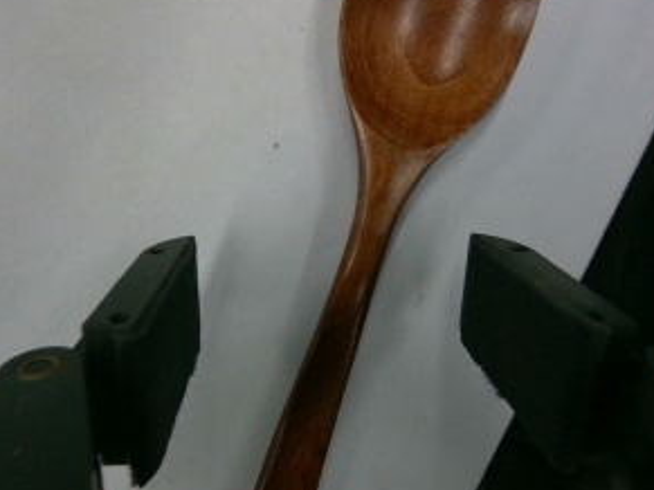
the brown wooden spoon located at (378, 225) to pixel (643, 133) straight line: 7.1 centimetres
camera-to-pixel (207, 64) distance: 11.5 centimetres
Euclidean pixel (459, 320)–pixel (335, 237): 3.5 centimetres
the brown wooden spoon located at (378, 225) z-depth: 11.7 centimetres
